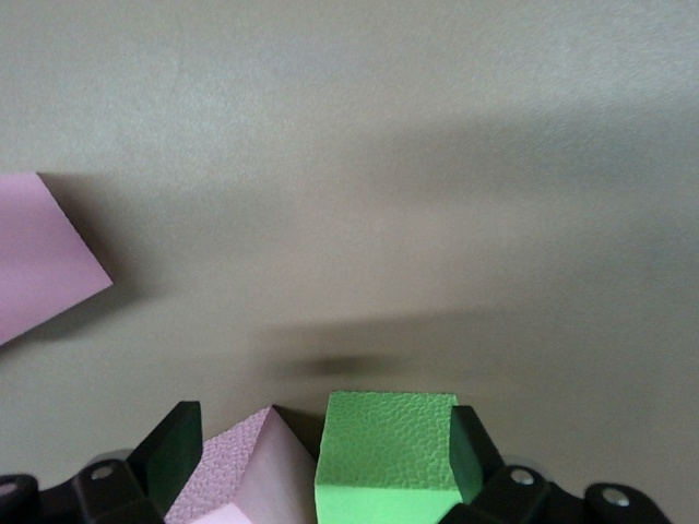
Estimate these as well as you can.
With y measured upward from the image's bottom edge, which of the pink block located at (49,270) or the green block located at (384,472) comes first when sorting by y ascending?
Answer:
The green block.
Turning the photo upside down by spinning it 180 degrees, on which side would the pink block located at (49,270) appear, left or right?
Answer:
Right.
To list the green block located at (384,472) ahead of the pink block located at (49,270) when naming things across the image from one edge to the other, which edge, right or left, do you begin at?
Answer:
Right.
